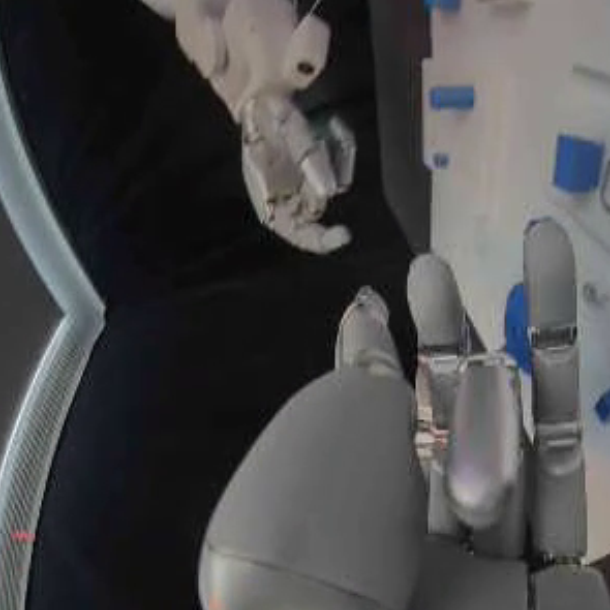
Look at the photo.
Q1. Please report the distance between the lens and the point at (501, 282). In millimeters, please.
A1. Approximately 202 mm.

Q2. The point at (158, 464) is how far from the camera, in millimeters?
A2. Approximately 714 mm.

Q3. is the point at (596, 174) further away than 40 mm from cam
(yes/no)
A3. Yes.

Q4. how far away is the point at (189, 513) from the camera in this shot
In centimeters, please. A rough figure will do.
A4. Approximately 60 cm.

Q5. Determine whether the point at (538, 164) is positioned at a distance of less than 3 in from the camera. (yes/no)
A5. No.

